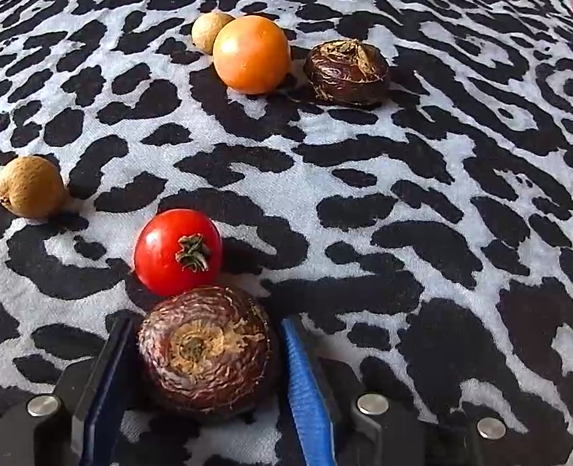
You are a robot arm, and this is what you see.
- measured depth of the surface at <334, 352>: 12 centimeters.
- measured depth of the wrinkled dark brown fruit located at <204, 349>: 10 centimeters.
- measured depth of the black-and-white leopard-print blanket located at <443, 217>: 16 centimeters.
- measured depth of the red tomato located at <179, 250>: 12 centimeters.
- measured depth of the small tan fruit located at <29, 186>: 13 centimeters.
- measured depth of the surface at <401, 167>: 17 centimeters.
